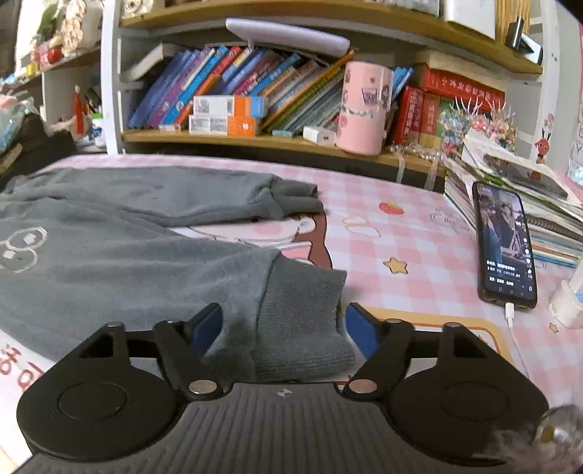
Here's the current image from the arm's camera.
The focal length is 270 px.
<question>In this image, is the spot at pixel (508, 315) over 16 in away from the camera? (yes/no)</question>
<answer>no</answer>
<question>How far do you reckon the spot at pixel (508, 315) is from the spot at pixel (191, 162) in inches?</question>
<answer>20.3</answer>
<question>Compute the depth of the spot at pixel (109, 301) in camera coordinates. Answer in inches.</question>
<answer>6.5</answer>
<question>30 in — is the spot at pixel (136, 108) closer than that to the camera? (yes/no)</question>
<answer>yes</answer>
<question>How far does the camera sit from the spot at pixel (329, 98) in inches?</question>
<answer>18.5</answer>
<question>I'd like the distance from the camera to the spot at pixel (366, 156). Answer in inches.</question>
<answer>17.7</answer>
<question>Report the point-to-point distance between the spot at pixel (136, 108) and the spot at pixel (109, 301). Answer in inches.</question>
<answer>23.3</answer>
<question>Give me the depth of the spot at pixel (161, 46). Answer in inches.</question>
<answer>16.6</answer>
